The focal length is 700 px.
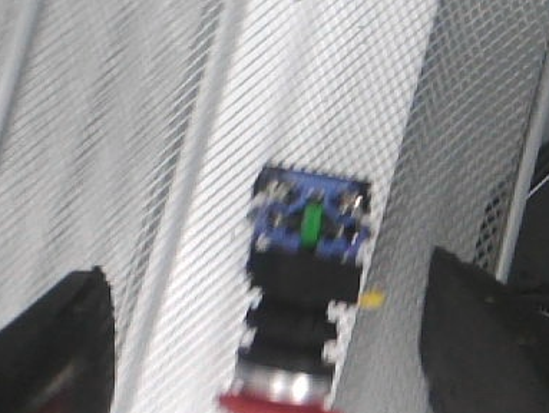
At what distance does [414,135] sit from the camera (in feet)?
1.043

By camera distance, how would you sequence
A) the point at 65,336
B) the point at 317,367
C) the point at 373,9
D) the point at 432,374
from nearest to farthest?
1. the point at 65,336
2. the point at 432,374
3. the point at 317,367
4. the point at 373,9

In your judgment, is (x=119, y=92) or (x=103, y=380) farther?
(x=119, y=92)

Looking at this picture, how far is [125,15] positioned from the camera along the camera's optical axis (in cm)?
32.1

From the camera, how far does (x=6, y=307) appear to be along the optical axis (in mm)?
321

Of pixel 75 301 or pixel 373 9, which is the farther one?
pixel 373 9

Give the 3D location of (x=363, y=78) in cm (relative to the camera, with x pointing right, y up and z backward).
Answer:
(4.1, 5.9, -31.8)

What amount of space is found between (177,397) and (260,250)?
0.153 m

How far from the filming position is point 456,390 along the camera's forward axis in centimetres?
10.7

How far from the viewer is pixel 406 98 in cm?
31.8

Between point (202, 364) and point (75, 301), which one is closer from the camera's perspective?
point (75, 301)

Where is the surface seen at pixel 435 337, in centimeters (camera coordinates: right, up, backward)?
(2.6, -2.1, -11.7)

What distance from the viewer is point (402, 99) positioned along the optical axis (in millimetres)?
318

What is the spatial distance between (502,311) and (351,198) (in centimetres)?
10.4

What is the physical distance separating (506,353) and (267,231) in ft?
0.376

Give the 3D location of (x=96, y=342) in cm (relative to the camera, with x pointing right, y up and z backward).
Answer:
(-2.6, -2.0, -10.6)

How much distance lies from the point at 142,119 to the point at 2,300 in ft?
0.335

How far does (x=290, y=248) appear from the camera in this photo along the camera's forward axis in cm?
19.9

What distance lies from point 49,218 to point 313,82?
0.442ft

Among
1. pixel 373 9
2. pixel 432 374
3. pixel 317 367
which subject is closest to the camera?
pixel 432 374

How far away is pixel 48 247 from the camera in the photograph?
31.9cm

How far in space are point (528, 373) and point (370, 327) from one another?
236mm

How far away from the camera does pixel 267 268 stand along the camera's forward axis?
0.656 ft
